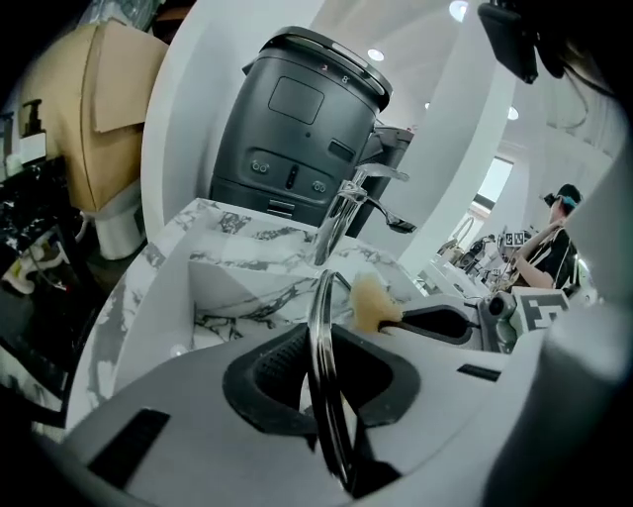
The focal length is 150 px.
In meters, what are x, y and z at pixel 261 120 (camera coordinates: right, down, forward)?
(-0.182, -0.441, 0.388)

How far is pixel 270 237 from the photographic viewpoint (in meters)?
0.27

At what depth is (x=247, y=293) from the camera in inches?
8.84

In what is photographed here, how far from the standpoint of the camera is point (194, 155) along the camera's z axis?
0.48m

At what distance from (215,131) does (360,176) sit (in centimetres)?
88.0

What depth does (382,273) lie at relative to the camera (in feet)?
1.20

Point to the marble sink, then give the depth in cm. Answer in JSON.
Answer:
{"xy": [231, 287], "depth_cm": 20.8}

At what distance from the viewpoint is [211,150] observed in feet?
2.04

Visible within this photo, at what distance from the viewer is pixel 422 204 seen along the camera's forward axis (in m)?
0.42

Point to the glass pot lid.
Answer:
[318, 298]

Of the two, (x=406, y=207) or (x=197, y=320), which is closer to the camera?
(x=197, y=320)

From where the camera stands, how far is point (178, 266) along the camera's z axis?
133 mm

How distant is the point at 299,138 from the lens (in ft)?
1.48

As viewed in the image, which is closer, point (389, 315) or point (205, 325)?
point (389, 315)

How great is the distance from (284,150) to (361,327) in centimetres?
56.6

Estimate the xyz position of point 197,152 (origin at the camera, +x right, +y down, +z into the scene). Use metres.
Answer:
(-0.537, -0.452, 0.493)

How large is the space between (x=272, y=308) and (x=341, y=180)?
22.37 inches

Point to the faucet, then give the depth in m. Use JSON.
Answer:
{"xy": [340, 213], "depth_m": 0.217}

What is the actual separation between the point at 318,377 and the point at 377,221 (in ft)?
2.07

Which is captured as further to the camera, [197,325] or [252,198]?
[252,198]
